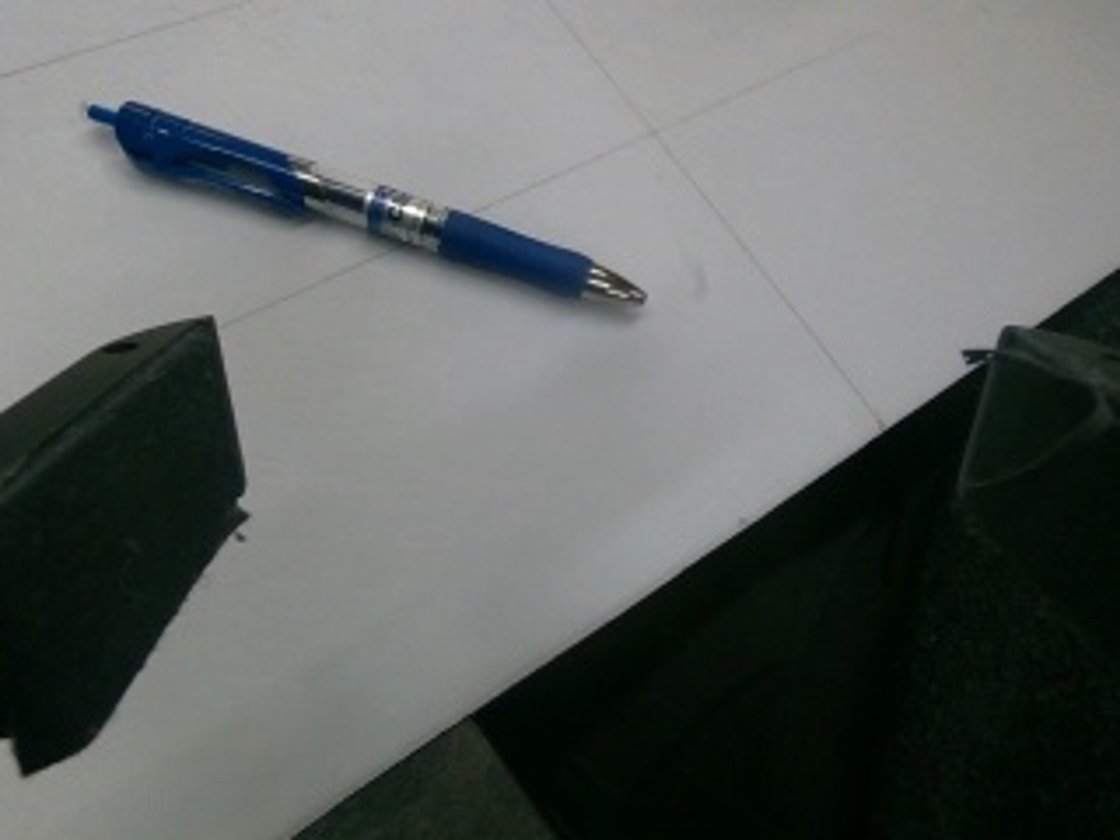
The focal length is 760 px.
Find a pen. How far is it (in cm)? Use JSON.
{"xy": [176, 148], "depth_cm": 18.8}
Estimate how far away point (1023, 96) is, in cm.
25.6
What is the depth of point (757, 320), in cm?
20.6
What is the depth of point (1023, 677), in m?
0.195
